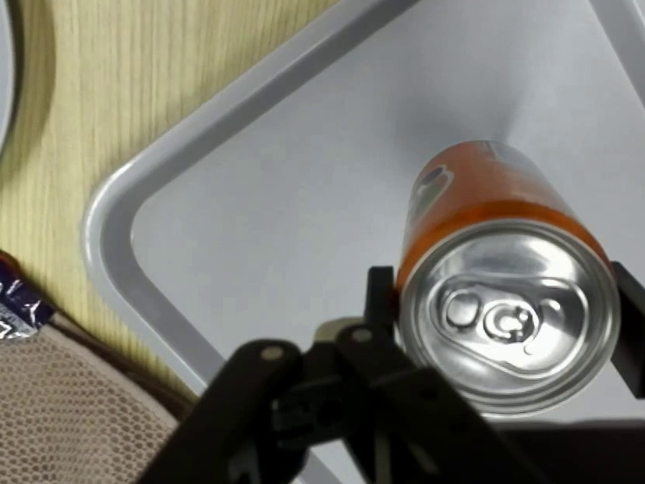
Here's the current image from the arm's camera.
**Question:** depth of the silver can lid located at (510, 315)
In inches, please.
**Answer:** 5.6

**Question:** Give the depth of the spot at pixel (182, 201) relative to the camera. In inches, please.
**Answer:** 12.2

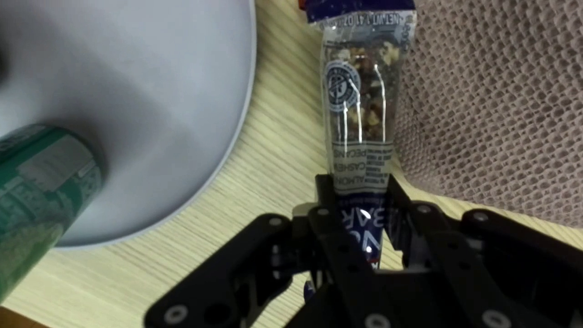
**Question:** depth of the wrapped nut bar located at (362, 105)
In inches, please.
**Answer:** 5.5

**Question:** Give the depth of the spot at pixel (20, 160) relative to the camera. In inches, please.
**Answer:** 6.0

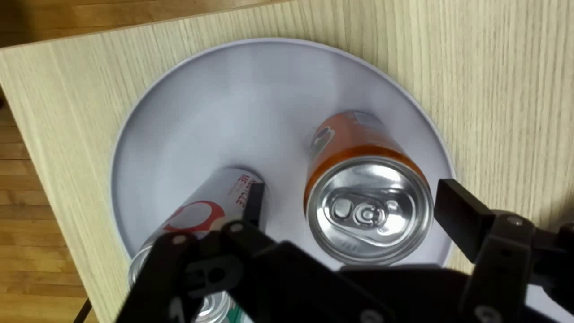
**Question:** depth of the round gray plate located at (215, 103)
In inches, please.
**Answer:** 9.4

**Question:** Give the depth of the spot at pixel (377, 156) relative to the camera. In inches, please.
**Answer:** 5.6

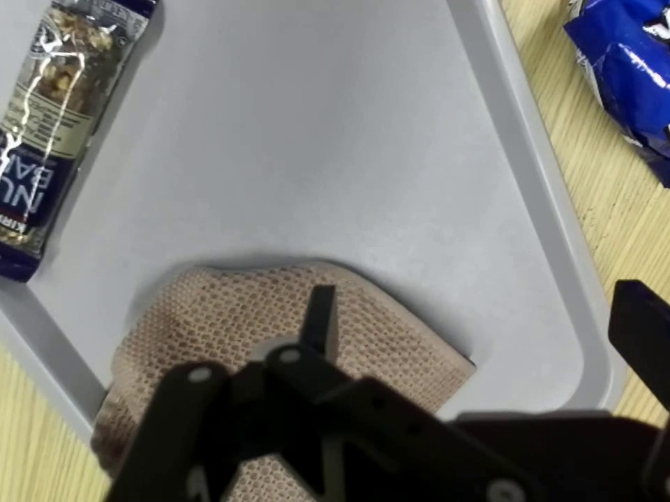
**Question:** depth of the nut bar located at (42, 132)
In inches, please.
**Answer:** 9.9

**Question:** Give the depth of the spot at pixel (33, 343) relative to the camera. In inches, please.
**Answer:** 11.4

